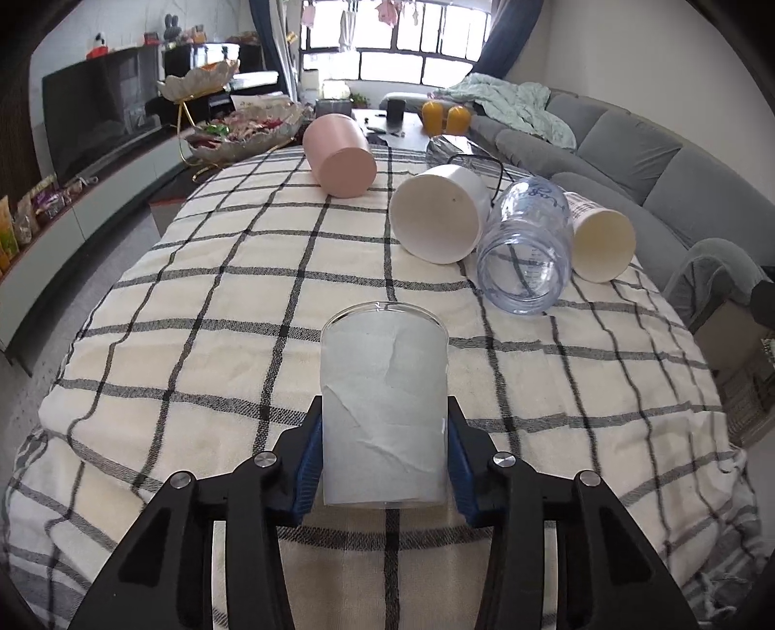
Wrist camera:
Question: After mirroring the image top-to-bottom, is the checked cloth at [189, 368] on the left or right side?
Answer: left

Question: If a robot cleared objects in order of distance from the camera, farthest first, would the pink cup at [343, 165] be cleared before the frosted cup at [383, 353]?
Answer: yes

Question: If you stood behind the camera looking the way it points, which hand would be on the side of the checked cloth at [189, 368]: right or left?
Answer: left

